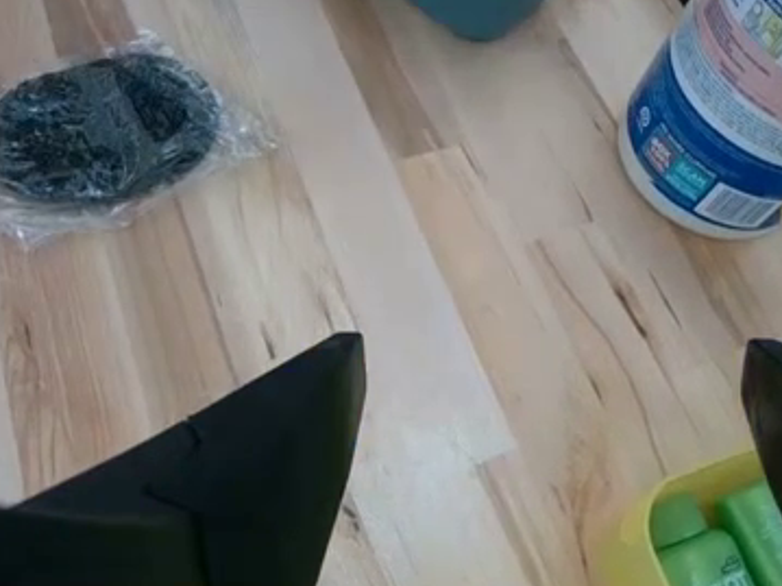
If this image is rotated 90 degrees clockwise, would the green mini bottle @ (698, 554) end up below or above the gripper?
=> below
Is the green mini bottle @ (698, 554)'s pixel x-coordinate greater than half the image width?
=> yes
